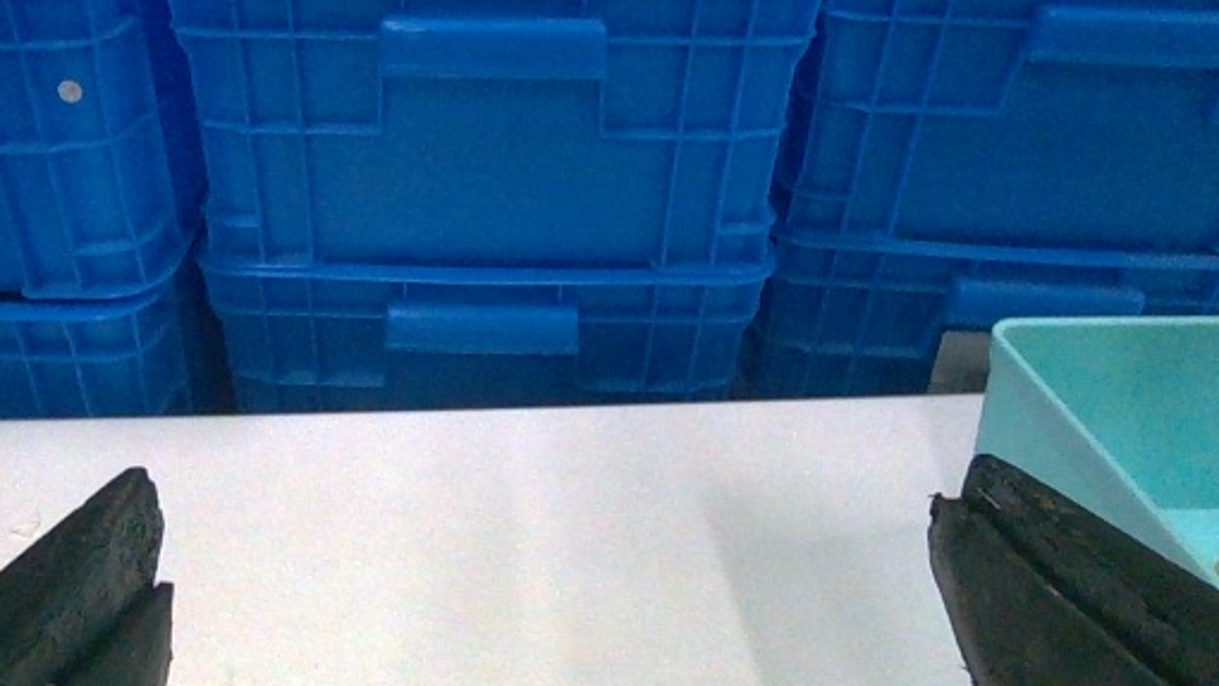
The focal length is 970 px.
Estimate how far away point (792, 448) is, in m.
0.478
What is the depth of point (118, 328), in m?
0.490
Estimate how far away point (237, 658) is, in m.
0.375
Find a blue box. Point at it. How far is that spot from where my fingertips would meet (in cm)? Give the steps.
Where the fingertips would meet: at (559, 481), depth ≈ 10.0 cm
Blue box: at (536, 113), depth ≈ 47.2 cm
Ahead = object depth - fingertip depth = 47.2 - 10.0 = 37.2 cm
Right of the fingertips ≈ 2.1 cm
Down from the fingertips ≈ -9.6 cm
Total distance = √(ahead² + right² + down²) = √(37.2² + 2.1² + (-9.6)²) = 38.5 cm
